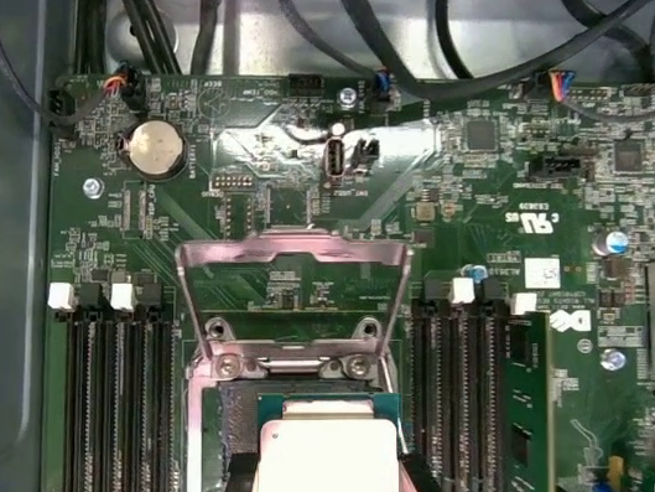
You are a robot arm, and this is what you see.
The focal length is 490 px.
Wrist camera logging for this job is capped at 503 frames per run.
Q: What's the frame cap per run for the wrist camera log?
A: The cap is 503 frames per run.
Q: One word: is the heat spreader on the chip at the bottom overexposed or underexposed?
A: Overexposed
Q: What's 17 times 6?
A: It's 102
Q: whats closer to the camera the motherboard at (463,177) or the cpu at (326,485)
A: The cpu.
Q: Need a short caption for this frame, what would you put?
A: Processor held over an open motherboard socket
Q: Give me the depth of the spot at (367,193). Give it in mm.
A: 187 millimeters.
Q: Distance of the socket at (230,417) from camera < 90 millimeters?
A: No.
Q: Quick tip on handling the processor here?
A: Hold by the edges, avoid the contacts
